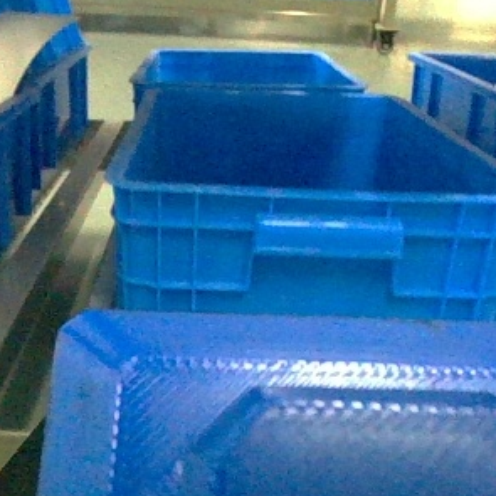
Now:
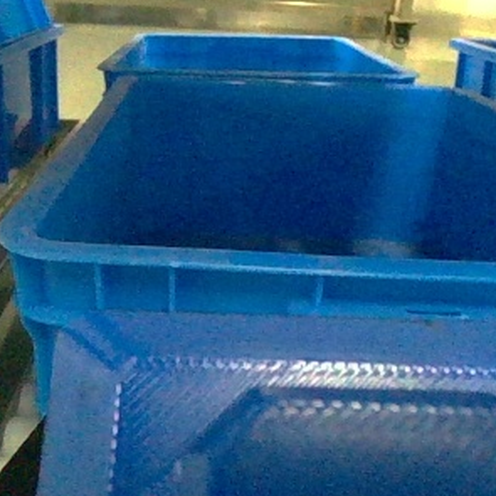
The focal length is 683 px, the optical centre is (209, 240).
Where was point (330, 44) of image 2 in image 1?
[310, 58]
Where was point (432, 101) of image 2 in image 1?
[375, 107]
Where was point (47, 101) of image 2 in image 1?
[80, 105]
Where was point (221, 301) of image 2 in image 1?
[221, 214]
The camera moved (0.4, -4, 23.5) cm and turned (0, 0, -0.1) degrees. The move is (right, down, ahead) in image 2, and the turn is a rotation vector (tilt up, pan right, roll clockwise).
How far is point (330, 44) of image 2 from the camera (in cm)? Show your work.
Same point in image 1: (310, 58)
Lens distortion: small
With the camera's turn undone = (310, 58) rotated by (0, 0, 0.1) degrees = (310, 58)
Disparity in x = 310 - 330 = -20 px
Pixels from centre = 310 - 209 = 101 px
Depth = (focal length * move right - pixels from centre * move ahead) / disparity = (683 * 0.4 - 101 * 23.5) / (-20) = (273.2 - 2373.5) / (-20) = -2100.3 / (-20) = 105.0 cm
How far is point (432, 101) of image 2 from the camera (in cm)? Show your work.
Same point in image 1: (375, 107)
Lens distortion: small
With the camera's turn undone = (375, 107) rotated by (0, 0, 0.1) degrees = (375, 107)
Disparity in x = 375 - 432 = -57 px
Pixels from centre = 375 - 209 = 166 px
Depth = (focal length * move right - pixels from centre * move ahead) / disparity = (683 * 0.4 - 166 * 23.5) / (-57) = (273.2 - 3901) / (-57) = -3627.8 / (-57) = 63.6 cm
